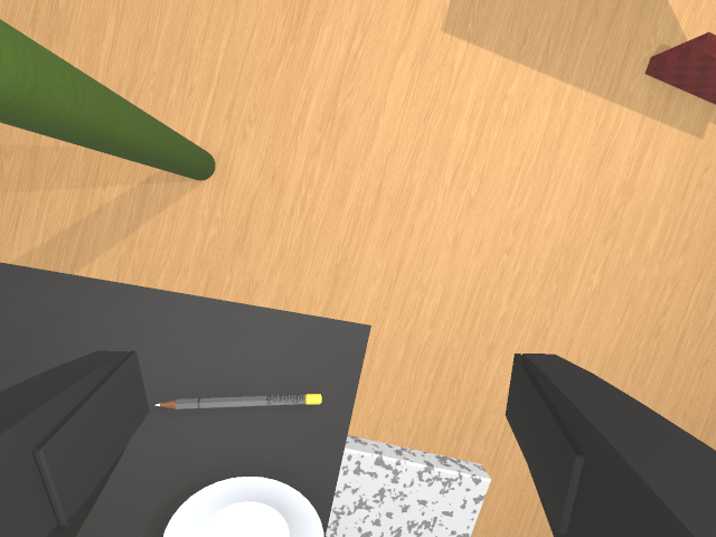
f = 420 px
Operator: please estimate depth for the pencil near <243, 402>
(in metres) Return JSON.
Robot: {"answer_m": 0.37}
Operator: From the camera's point of view, which is nearer: pixel <678, 226> or pixel <358, 82>? Return JSON.
Robot: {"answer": "pixel <358, 82>"}
Operator: What depth does the camera see pixel <319, 180> at? (in metres) Return JSON.
Robot: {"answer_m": 1.28}
